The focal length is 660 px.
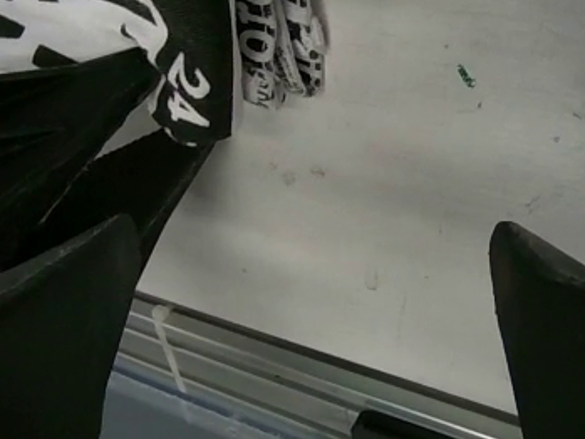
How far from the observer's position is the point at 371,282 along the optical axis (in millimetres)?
268

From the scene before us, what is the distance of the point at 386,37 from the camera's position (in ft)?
0.642

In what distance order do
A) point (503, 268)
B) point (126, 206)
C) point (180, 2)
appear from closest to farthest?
point (503, 268) < point (180, 2) < point (126, 206)

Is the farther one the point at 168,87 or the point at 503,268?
the point at 168,87

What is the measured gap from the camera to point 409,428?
0.317 meters

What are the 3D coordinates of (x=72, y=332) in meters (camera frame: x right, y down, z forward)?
(-0.038, 0.019, 0.119)

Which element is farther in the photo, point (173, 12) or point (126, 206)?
point (126, 206)

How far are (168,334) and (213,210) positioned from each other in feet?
0.402

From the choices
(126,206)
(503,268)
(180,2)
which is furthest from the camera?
(126,206)

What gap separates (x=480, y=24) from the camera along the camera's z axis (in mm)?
178

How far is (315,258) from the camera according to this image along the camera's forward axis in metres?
0.277

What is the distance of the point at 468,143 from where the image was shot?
20.4 centimetres

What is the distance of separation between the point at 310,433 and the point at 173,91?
23.7 cm

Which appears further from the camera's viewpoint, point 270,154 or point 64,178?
point 270,154

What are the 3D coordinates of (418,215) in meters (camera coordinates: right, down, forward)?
(0.045, -0.002, 0.234)

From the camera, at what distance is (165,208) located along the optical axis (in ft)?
0.792

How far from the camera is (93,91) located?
8.18 inches

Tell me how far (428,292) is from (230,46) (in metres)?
0.125

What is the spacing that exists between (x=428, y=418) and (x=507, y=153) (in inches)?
6.08

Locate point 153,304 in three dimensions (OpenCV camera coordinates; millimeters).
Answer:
(-76, 46, 375)

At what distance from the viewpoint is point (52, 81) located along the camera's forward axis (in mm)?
213

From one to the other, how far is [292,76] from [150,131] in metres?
0.073
